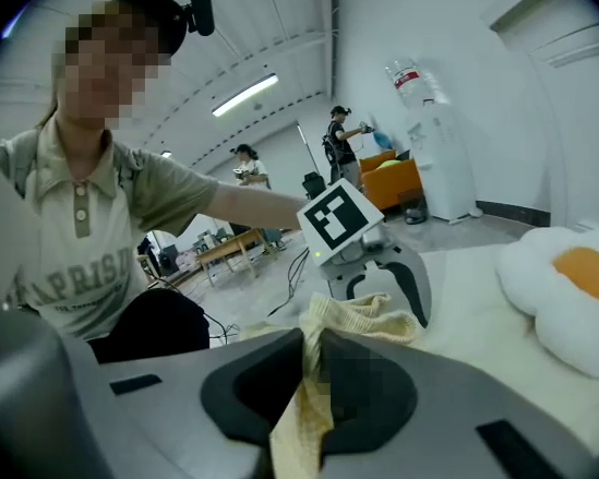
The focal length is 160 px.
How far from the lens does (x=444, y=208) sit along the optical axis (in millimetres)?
935

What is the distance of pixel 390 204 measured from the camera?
144.9cm

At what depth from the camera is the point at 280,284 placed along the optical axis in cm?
128.9

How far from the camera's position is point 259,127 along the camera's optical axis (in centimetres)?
364.2

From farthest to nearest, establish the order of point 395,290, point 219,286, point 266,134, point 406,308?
point 266,134
point 219,286
point 395,290
point 406,308

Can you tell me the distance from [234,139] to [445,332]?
16.116 feet

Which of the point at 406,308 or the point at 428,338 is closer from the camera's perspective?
the point at 428,338

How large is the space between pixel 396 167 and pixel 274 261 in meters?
1.666

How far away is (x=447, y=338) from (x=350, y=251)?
0.213m

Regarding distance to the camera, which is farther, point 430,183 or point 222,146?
point 222,146

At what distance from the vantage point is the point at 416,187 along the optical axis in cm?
128.9

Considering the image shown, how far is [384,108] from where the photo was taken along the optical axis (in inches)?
60.61

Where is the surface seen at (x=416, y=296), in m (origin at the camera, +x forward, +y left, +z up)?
(0.163, -0.140, -0.067)

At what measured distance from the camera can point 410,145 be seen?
1.047 m

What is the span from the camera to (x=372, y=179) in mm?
1442

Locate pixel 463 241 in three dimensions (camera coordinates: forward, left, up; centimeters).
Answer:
(66.2, -89.6, 0.2)

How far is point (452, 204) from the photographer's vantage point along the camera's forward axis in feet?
2.880

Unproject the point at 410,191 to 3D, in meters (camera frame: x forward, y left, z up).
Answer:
(1.228, -0.957, 0.432)

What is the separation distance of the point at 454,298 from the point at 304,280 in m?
1.002

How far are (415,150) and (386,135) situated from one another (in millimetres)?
1090

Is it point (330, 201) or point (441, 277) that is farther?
point (441, 277)

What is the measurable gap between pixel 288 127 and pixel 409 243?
12.947 feet

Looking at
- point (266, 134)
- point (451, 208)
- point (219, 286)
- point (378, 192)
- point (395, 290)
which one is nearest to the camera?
point (395, 290)
